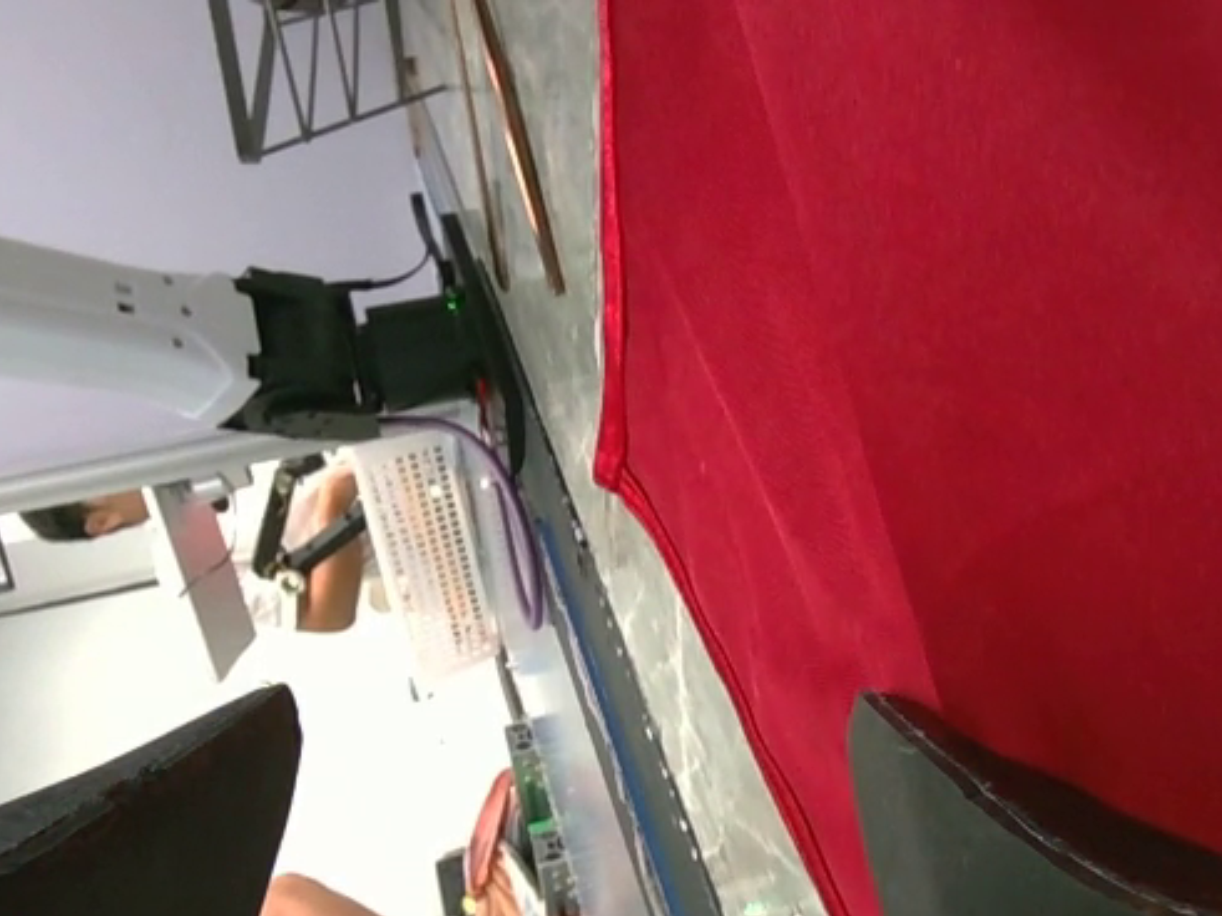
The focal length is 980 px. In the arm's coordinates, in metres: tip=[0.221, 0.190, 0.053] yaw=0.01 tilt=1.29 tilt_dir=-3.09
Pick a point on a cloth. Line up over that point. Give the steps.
Cloth: at (991, 411)
Going straight down, the gripper lands at: (857, 643)
Gap right in the picture ≈ 0.009 m
Gap up in the picture ≈ 0.057 m
Picture right, in the arm's axes = (cos(yaw), sin(yaw)) = (cos(0.01), sin(0.01)) = (1.000, 0.010)
Picture up, in the arm's axes = (-sin(yaw), cos(yaw)) = (-0.010, 1.000)
Move = gap right × picture right + gap up × picture up = 0.009 × (1.000, 0.010) + 0.057 × (-0.010, 1.000) = (0.008, 0.057) m
New position = tip + move = (0.221, 0.190) + (0.008, 0.057) = (0.229, 0.247) m
Distance to move = √(0.008² + 0.057²) = 0.058 m
Lined up before moving (within 0.02 m)? 0.058 ≥ 0.02, so no
